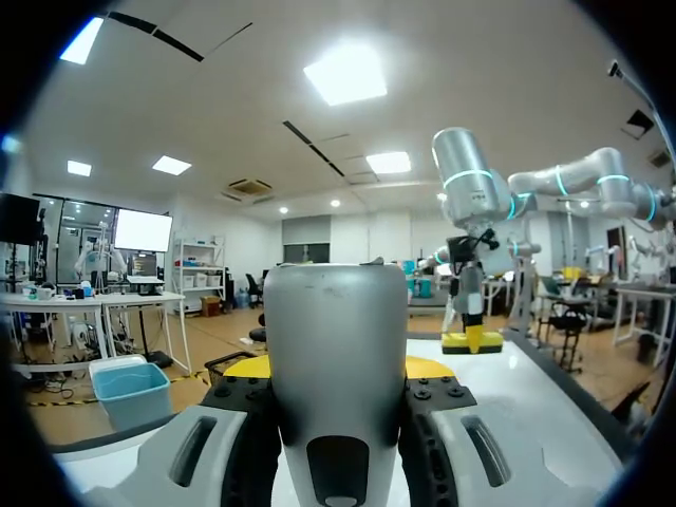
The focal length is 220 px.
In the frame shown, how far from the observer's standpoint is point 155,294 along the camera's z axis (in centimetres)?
143.5

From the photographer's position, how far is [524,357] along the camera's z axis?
39.5cm

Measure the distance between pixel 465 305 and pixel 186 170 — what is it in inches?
163.70

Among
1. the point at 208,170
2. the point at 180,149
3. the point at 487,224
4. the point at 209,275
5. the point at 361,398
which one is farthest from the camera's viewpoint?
the point at 209,275

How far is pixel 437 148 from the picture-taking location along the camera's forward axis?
0.358m

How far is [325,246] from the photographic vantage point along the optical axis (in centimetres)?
560.9

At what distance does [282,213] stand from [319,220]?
3.219ft

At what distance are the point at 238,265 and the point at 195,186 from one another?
7.342 ft

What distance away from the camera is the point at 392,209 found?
5.222m

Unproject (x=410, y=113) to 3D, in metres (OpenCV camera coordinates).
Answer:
(0.719, -1.584, 1.936)

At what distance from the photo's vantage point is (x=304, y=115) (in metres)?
2.022

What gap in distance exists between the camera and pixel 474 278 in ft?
0.980

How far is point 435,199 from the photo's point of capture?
4.379 meters

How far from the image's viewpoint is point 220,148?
2446 mm

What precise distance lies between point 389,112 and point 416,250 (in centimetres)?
355.2

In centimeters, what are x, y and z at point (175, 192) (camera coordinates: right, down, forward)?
(-360.9, -148.3, 366.6)

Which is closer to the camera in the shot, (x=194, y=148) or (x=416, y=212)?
(x=194, y=148)

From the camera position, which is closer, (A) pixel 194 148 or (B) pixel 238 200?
(A) pixel 194 148

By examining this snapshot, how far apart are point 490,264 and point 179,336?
348.1cm

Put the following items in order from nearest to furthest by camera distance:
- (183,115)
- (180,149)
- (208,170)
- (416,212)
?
(183,115), (180,149), (208,170), (416,212)

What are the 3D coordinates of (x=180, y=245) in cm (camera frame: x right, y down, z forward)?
(-335.9, -32.7, 371.4)

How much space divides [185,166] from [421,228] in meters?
5.010
